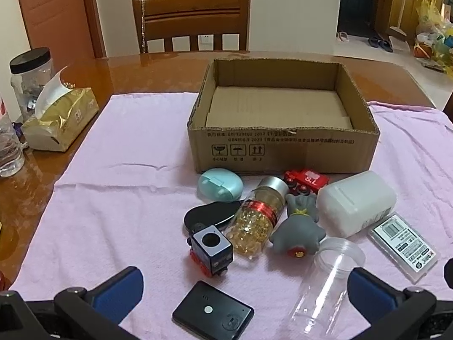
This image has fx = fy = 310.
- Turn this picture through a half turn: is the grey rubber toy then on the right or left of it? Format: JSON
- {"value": "left"}
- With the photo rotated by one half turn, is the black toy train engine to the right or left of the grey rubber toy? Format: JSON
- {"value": "right"}
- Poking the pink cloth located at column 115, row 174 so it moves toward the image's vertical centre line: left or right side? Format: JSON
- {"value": "left"}
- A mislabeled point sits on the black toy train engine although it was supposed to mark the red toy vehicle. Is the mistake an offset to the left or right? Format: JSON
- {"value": "left"}
